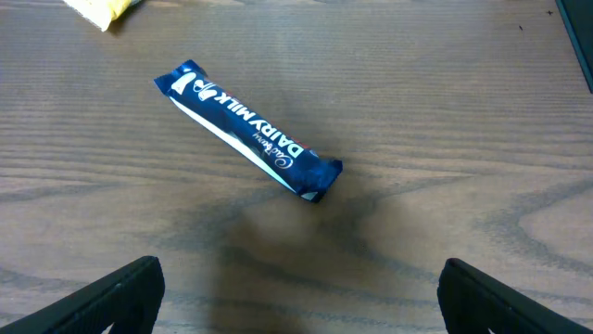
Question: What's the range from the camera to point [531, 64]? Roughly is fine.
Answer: 25 cm

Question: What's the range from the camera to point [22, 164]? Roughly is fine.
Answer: 22 cm

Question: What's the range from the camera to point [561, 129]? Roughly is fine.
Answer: 23 cm

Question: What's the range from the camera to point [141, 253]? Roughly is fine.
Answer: 19 cm

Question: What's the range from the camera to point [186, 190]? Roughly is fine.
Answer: 21 cm

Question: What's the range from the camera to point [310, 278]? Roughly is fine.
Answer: 18 cm

